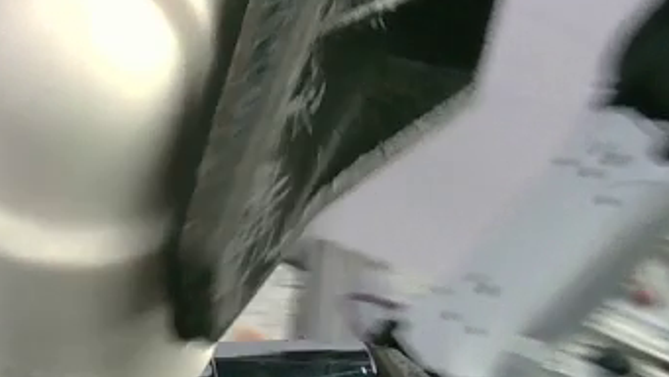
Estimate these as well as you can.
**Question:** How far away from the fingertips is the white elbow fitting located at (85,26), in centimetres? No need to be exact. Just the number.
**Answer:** 9

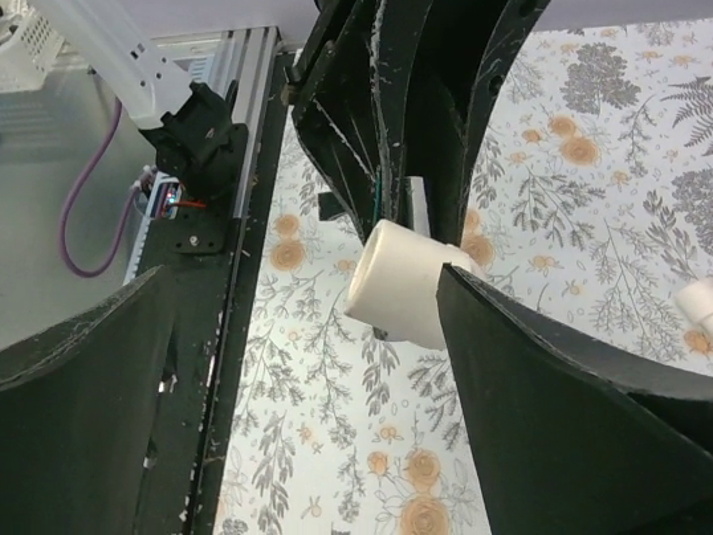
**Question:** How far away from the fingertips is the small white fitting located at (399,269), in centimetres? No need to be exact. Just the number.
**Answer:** 3

